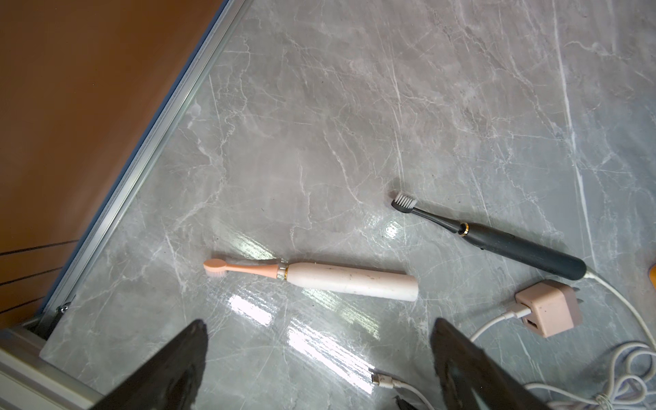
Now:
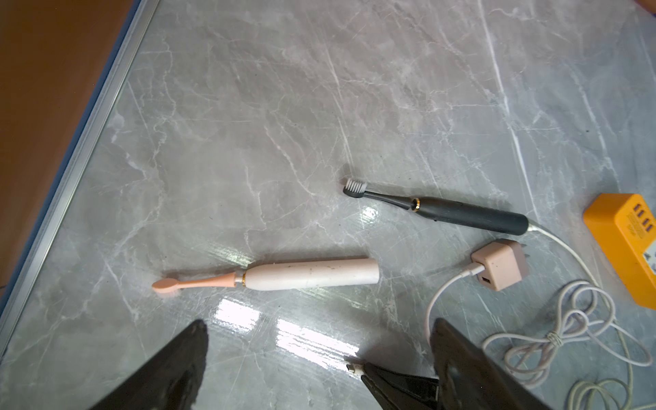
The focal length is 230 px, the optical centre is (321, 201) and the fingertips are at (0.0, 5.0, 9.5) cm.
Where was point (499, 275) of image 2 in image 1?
[547, 321]
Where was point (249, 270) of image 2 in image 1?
[292, 265]
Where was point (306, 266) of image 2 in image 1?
[346, 271]
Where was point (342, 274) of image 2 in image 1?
[381, 285]
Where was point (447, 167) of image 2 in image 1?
[500, 196]
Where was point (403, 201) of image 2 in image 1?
[451, 223]
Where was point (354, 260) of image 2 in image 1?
[394, 274]
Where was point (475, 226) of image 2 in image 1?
[524, 262]
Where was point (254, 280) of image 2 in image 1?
[295, 275]
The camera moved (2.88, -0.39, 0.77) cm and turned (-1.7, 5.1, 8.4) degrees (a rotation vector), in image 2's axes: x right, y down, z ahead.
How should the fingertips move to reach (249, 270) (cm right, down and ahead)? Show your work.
Match in image 1: (292, 265)
Lens distortion: small
Without the rotation = (292, 265) rotated by (1.7, -5.1, -8.4) degrees = (281, 264)
Parallax in x = 281 - 249 = 32 px
Pixels from centre = 281 - 321 = -40 px
Depth = (focal length × move right - pixels from centre × move ahead) / parallax = (230 × 2.88 - (-40) × 0.77) / 32 = (662.4 - (-30.8)) / 32 = 693.2 / 32 = 21.7 cm
Right of the camera ≈ -6.7 cm
Down from the camera ≈ 6.1 cm
From the fingertips = (right, down, depth) - fingertips = (-6.7, 6.1, 21.7) - (0.0, 5.0, 9.5) = (-6.7, 1.1, 12.2) cm
Between the fingers? no
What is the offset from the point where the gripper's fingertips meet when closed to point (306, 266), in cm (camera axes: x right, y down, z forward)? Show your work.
Match in image 1: (346, 271)
Lens distortion: small
Without the rotation = (346, 271) rotated by (1.7, -5.1, -8.4) degrees = (335, 260)
Parallax in x = 335 - 306 = 29 px
Pixels from centre = 335 - 321 = 14 px
Depth = (focal length × move right - pixels from centre × move ahead) / parallax = (230 × 2.88 - 14 × 0.77) / 29 = (662.4 - 10.78) / 29 = 651.62 / 29 = 22.5 cm
Right of the camera ≈ -1.5 cm
Down from the camera ≈ 6.0 cm
From the fingertips = (right, down, depth) - fingertips = (-1.5, 6.0, 22.5) - (0.0, 5.0, 9.5) = (-1.5, 1.0, 13.0) cm
Between the fingers? no
